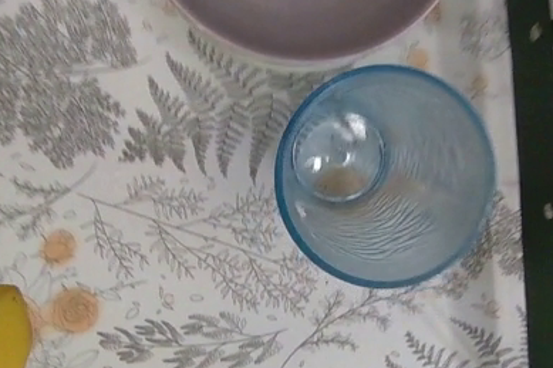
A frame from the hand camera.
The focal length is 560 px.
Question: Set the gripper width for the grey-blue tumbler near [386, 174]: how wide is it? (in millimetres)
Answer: 82 mm

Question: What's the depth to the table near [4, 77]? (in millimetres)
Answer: 335 mm

